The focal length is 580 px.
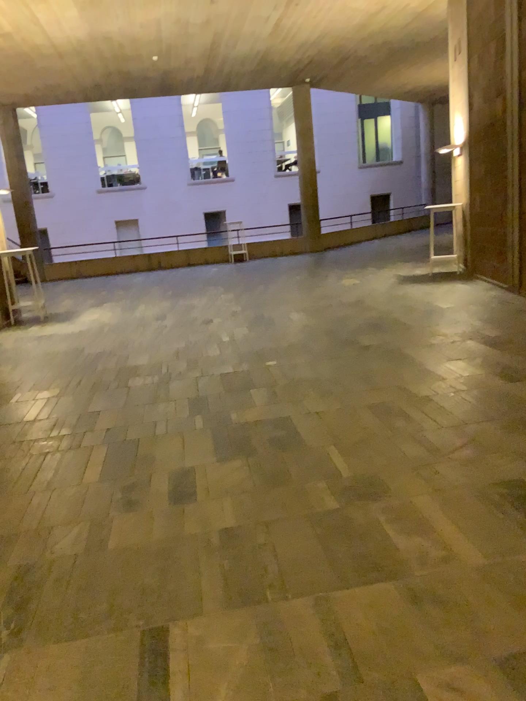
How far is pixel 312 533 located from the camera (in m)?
2.65

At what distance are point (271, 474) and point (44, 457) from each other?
159 cm

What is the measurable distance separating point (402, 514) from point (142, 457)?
172 cm

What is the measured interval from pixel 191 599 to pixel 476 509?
1359mm

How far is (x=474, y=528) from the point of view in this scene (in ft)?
8.38

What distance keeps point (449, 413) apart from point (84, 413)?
2759 mm

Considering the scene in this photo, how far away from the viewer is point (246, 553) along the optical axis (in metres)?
2.55

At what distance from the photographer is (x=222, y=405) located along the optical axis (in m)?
4.50

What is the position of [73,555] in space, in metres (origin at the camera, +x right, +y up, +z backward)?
(-0.86, -0.97, -2.66)

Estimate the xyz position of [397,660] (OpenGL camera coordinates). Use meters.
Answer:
(0.44, -1.02, -1.88)

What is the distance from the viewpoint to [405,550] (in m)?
2.45

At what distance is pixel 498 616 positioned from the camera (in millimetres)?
2025

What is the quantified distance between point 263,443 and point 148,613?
162cm

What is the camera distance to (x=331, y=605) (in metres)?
2.16

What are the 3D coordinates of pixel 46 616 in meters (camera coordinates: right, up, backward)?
(-0.84, -1.06, -2.27)

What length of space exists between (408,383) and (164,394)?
1.99 metres

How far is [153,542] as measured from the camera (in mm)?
2705

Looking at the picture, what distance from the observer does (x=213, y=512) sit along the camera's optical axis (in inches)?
116
